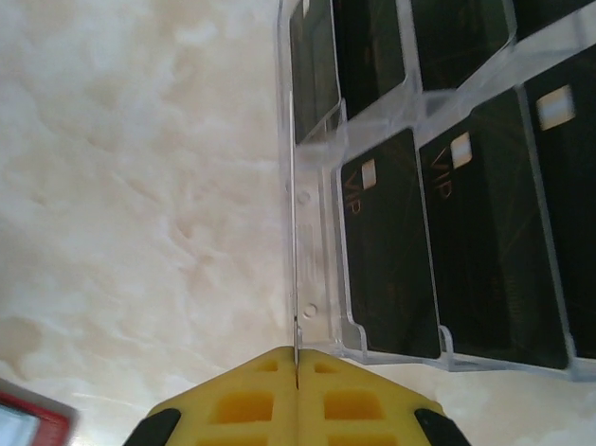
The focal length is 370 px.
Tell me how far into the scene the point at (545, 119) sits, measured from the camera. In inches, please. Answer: About 4.6 inches
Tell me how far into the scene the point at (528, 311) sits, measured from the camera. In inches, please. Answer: About 4.4 inches
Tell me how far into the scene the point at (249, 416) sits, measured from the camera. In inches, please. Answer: About 2.8 inches
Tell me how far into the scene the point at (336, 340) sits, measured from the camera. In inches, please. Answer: About 7.6 inches
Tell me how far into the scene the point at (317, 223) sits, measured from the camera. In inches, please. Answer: About 8.1 inches
